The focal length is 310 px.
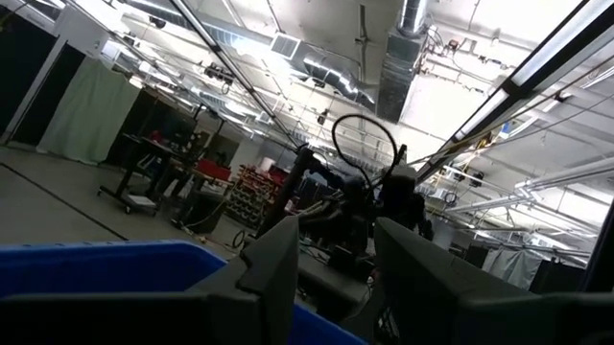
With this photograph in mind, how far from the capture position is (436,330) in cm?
6.5

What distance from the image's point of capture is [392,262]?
0.088 m

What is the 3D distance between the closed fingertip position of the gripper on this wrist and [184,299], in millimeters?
79

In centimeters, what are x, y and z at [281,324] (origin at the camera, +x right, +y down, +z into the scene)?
(-0.7, 3.8, 7.6)

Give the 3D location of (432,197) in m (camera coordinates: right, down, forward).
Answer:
(1.872, 0.404, 4.756)

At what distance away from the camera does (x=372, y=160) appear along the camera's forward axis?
4695 mm

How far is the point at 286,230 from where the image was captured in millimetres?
92

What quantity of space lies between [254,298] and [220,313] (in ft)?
0.058

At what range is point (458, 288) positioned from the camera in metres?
0.060

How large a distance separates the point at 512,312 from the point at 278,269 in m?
0.044

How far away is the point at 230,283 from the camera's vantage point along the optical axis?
0.061 m

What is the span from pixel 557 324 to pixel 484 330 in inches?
0.58

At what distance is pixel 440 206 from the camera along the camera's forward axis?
4.824 m

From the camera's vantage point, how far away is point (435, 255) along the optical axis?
75mm

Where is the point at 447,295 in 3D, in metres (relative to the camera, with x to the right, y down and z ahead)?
(0.027, 0.024, 0.061)

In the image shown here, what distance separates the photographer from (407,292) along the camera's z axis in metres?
0.079

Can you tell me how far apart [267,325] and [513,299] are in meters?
0.044
